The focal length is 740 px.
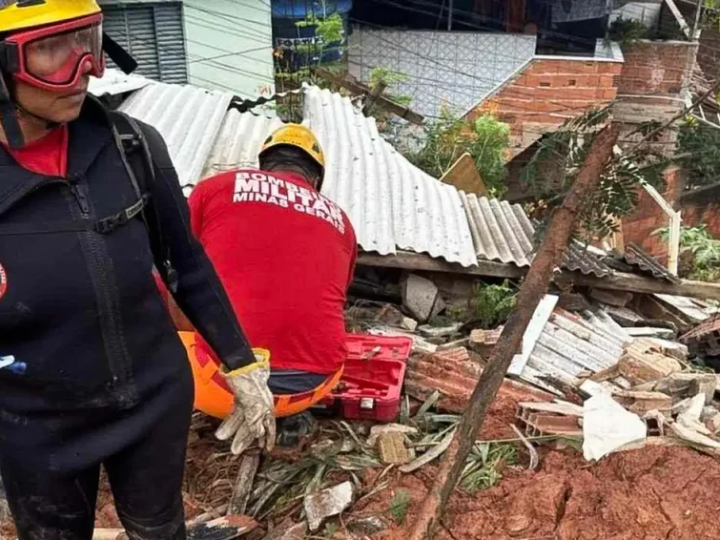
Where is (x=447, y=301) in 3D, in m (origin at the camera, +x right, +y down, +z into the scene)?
(0.70, 0.25, 5.88)

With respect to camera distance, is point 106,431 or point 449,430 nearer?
point 106,431

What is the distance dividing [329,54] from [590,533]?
395 inches

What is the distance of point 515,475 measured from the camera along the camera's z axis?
3.30 metres

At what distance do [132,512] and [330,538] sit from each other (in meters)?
0.99

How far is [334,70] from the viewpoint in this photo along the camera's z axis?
1128 centimetres

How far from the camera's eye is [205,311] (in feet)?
7.70

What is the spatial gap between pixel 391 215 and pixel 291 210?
260cm

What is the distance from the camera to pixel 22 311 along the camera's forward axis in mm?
1853

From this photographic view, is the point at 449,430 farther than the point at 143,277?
Yes

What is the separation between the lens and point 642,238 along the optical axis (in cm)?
1215

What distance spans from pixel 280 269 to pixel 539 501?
59.2 inches

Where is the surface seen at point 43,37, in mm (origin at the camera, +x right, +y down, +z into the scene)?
(-721, -530, 1723)

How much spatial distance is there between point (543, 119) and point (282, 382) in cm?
1033

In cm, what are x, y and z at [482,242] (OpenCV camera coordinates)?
(101, -23, 613)

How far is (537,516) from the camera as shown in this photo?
3.01 metres

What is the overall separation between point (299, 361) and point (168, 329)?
4.31 feet

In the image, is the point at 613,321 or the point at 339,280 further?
the point at 613,321

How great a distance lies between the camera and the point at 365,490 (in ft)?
11.0

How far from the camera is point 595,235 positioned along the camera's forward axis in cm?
357

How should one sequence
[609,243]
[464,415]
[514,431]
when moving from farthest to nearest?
[609,243] > [514,431] > [464,415]

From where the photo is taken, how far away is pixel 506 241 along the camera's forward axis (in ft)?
20.6

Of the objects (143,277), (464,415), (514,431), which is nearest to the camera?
(143,277)
